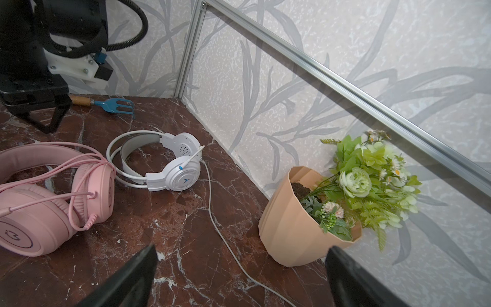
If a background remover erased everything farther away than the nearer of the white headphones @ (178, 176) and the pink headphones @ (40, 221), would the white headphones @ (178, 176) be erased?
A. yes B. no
A
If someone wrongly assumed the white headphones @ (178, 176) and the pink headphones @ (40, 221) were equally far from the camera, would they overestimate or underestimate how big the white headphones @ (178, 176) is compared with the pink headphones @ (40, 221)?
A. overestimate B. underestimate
B
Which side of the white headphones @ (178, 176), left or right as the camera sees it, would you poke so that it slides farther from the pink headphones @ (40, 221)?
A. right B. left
B
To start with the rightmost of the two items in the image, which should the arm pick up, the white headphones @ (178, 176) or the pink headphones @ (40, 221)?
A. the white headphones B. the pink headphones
A
